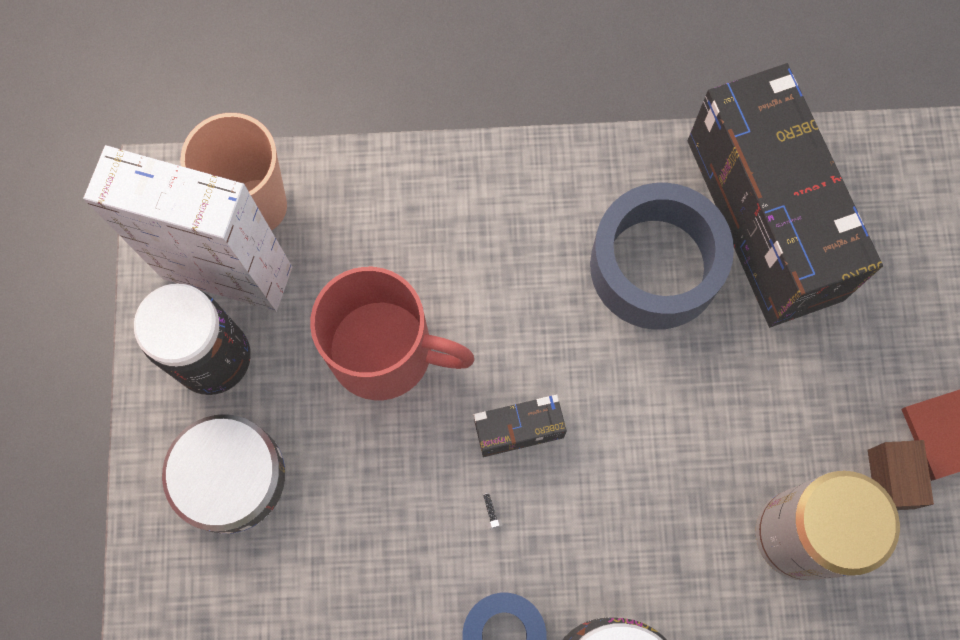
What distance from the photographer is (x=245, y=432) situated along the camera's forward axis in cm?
81.6

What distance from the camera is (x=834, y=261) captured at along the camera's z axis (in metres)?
0.782

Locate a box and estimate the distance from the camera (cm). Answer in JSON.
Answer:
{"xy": [190, 227], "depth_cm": 70.4}

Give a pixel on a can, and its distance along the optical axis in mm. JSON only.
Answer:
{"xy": [223, 474], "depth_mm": 808}

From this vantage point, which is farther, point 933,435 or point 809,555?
point 933,435

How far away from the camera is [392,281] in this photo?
2.638 ft

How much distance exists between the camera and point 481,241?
2.912 feet

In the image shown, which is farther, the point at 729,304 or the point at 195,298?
the point at 729,304

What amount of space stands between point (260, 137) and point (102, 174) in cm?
14.1

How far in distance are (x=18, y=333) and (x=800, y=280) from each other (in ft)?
3.986

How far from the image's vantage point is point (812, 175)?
79.9 centimetres

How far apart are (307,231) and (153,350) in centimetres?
18.4

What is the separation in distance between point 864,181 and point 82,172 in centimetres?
119.3

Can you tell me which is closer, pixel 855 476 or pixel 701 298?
pixel 855 476

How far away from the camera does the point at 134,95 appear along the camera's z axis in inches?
66.94

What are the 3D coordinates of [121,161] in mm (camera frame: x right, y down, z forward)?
(-230, -102, 716)

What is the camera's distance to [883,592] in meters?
0.815

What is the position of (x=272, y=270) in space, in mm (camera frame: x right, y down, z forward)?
(-154, -37, 830)

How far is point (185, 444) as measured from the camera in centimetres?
81.4
